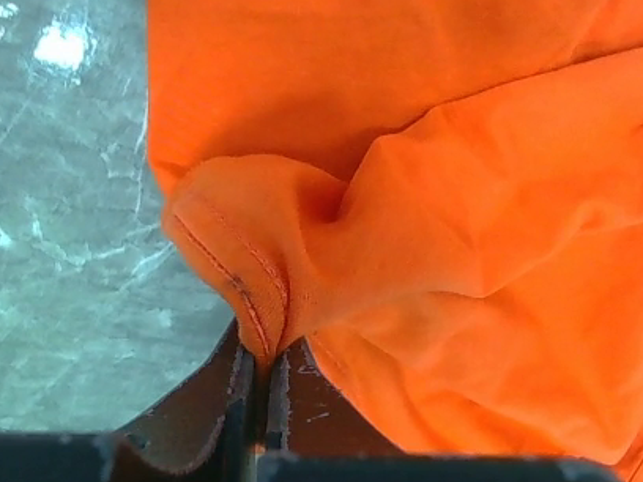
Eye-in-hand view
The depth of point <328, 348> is 23.4 centimeters.
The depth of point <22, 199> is 20.1 centimeters.
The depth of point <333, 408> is 8.9 centimeters.
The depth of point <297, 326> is 13.6 centimeters.
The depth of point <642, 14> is 21.1 centimeters.
